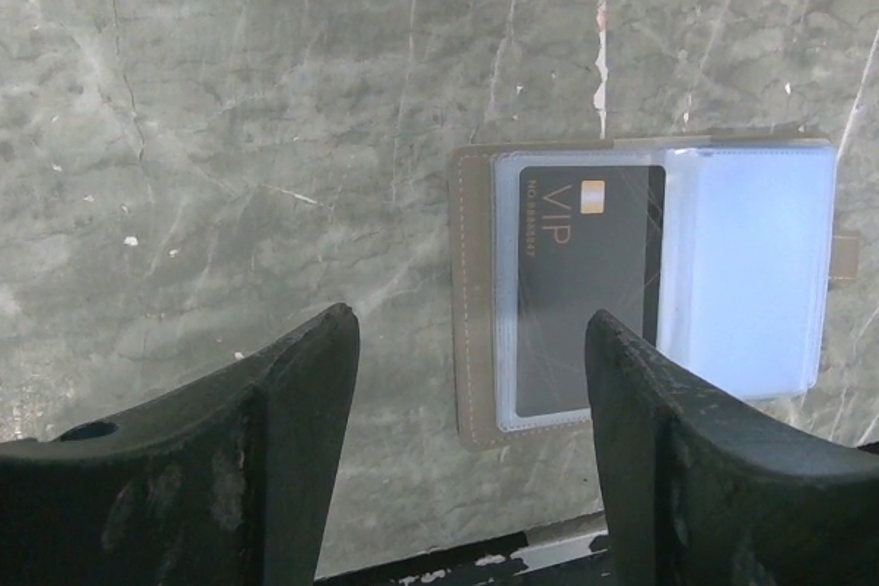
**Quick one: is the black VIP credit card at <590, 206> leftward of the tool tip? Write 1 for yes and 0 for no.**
0

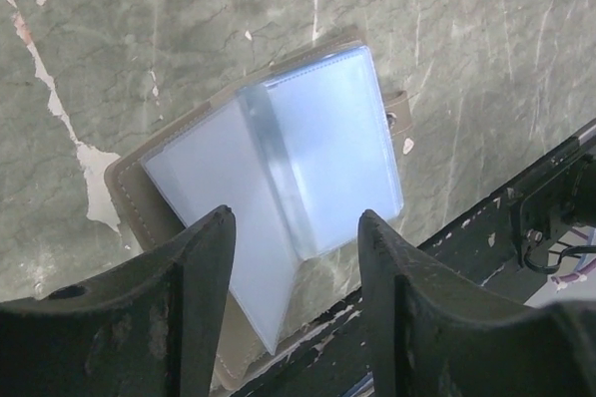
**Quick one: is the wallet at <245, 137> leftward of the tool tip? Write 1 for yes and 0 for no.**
1

